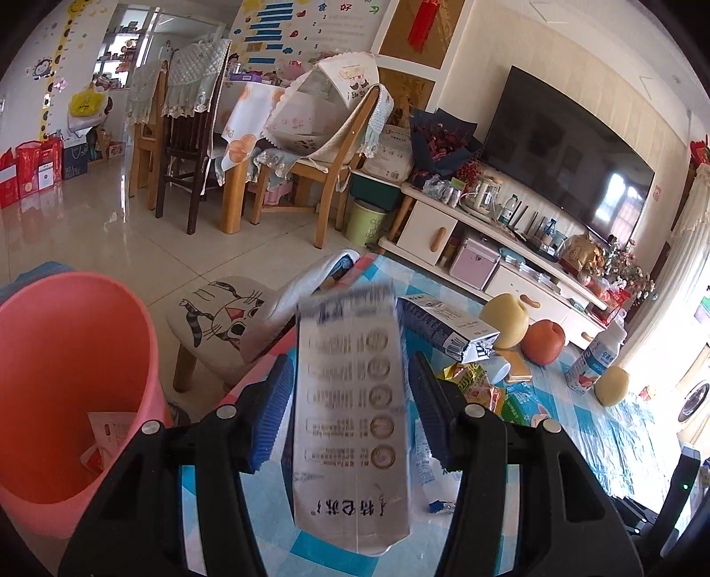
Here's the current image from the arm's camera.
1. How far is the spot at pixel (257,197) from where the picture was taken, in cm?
136.7 cm, roughly.
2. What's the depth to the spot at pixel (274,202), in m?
Depth: 1.665 m.
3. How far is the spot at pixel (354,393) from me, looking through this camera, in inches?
I'd estimate 3.9 in.
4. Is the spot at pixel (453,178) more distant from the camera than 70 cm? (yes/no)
yes
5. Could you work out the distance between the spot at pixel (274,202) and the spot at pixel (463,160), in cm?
That's roughly 118.5 cm.
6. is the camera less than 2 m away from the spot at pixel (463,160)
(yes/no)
yes
